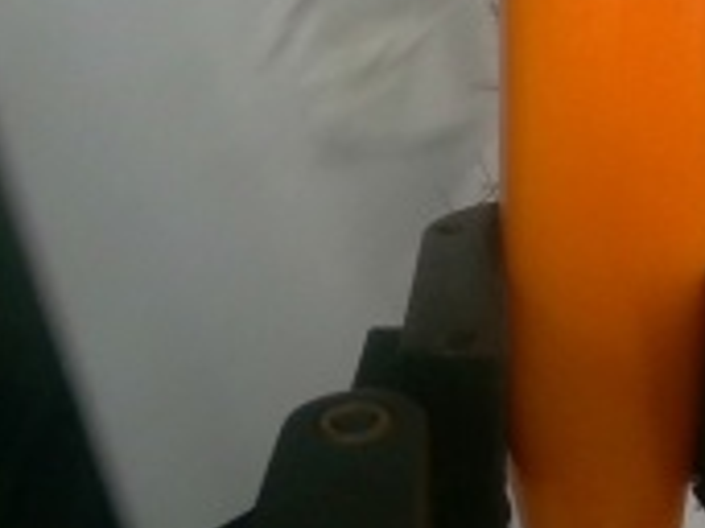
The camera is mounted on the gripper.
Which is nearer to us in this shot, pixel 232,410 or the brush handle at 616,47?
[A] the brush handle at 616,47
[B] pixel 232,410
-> [A]
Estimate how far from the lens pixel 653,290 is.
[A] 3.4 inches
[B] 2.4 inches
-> [A]
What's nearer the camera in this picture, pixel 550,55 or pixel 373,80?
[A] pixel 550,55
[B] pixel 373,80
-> [A]
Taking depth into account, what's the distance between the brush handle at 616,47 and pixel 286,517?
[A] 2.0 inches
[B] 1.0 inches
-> [A]
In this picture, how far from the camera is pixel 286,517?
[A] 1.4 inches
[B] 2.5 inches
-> [B]
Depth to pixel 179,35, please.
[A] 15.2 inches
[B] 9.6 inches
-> [B]
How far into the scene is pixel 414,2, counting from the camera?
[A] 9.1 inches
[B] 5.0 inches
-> [A]
